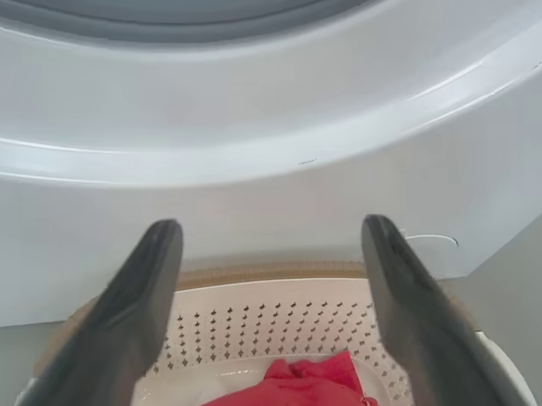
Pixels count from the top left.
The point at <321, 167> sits 28.3 cm from the camera.
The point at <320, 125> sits 26.4 cm from the camera.
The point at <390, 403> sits 37.3 cm from the camera.
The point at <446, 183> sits 30.1 cm from the camera.
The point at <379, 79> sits 24.3 cm from the camera.
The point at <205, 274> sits 35.1 cm from the camera.
